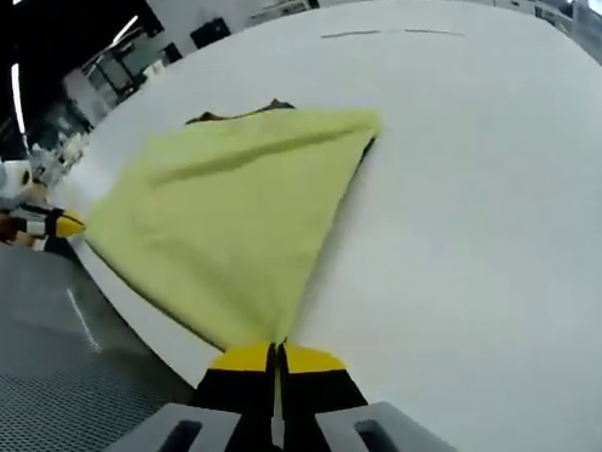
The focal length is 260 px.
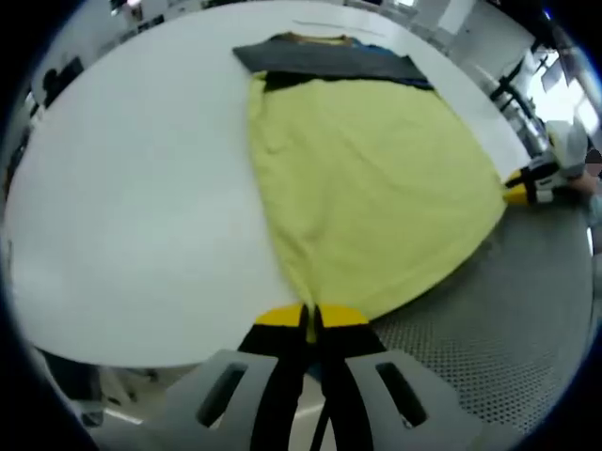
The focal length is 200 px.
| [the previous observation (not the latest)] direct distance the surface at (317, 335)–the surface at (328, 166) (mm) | 112 |
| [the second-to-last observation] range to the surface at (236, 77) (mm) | 421 |
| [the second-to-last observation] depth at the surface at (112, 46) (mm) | 3358 |
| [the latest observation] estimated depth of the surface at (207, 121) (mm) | 161 |
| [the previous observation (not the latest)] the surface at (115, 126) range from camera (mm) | 710 |
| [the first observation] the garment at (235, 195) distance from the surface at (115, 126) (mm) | 884 |
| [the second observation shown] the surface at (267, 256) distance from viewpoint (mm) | 130 |
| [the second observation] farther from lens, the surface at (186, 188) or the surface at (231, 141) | surface at (231, 141) |
